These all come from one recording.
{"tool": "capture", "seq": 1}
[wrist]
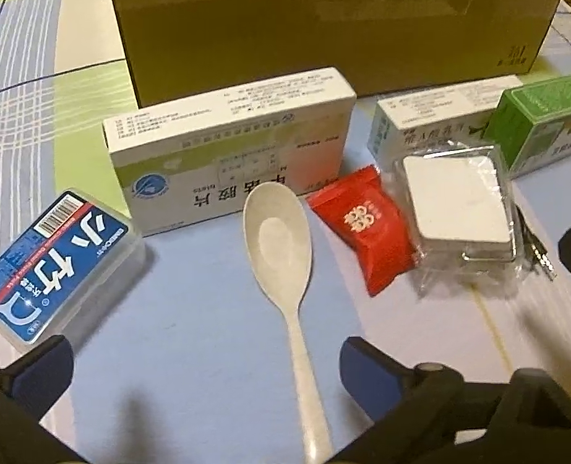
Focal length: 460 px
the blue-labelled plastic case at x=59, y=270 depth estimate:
196 millimetres
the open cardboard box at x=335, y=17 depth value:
250 millimetres
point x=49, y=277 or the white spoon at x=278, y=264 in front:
Point x=49, y=277
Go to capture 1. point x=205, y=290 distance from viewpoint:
232 millimetres
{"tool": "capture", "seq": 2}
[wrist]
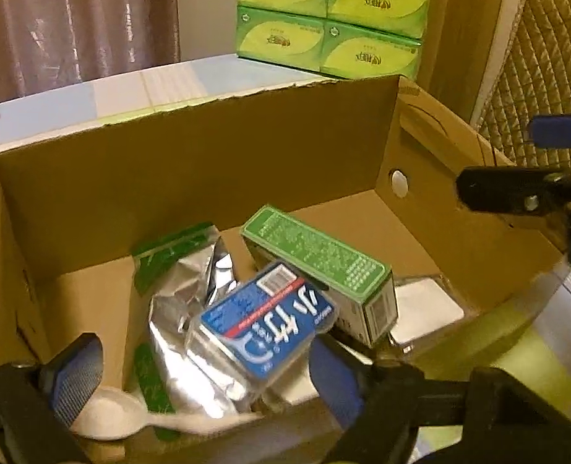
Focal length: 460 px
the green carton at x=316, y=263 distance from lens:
287 millimetres
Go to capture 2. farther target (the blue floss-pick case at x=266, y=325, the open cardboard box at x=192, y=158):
The open cardboard box
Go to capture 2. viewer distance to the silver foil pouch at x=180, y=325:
269 millimetres
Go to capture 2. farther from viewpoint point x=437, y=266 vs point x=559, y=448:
Point x=437, y=266
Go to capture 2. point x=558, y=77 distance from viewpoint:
772 millimetres
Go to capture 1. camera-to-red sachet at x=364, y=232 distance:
236 millimetres
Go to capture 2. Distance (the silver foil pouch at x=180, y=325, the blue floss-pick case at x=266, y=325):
54 millimetres
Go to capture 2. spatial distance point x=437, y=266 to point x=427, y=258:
12 millimetres
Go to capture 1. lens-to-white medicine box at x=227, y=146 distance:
214 millimetres
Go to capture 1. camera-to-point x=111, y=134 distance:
192 millimetres
